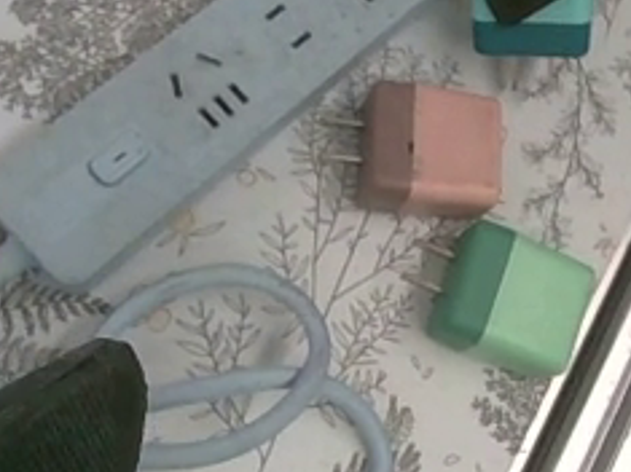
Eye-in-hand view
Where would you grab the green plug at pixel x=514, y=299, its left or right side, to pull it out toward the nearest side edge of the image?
Right

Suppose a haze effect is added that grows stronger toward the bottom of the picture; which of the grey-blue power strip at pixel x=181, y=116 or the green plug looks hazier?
The green plug

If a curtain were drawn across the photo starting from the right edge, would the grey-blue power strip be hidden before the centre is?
No

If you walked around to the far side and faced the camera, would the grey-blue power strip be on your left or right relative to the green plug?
Right

